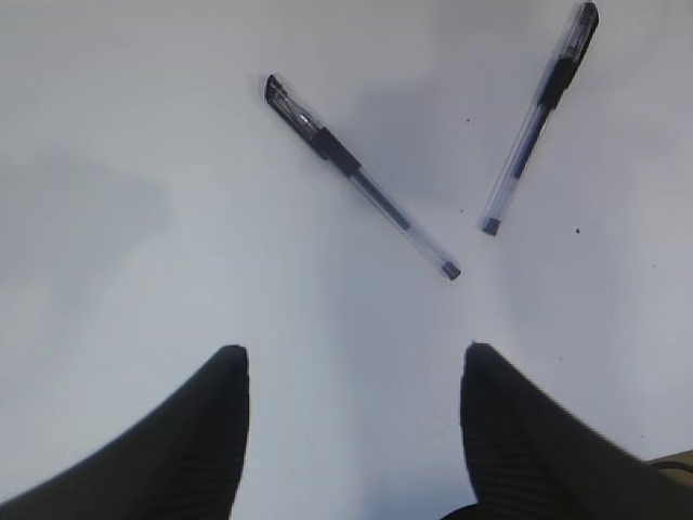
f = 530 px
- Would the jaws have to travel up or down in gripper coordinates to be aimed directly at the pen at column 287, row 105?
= up
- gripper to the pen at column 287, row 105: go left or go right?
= left
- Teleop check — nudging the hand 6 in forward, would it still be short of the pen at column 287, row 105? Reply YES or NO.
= YES
